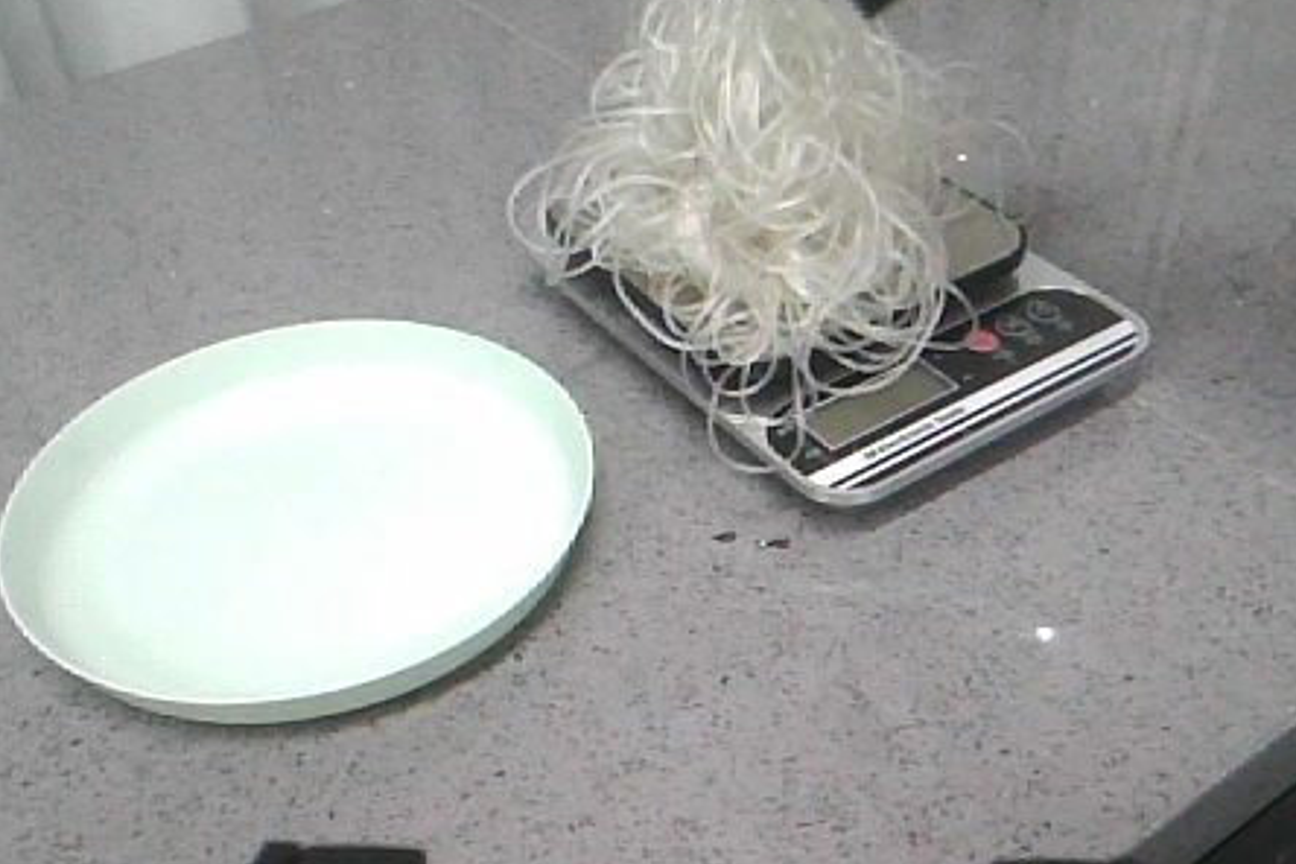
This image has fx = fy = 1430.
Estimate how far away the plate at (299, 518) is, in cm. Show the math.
True span: about 17.8 cm
Edges: (5, 596), (591, 449)
Apparent span = sqrt((591 - 5)^2 + (596 - 449)^2) = 604 px
Depth = focal length * true span / apparent span = 1430 * 17.8 / 604 = 42.1 cm
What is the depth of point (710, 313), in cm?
46.3
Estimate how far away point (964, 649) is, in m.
0.419
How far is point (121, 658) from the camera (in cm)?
41.2
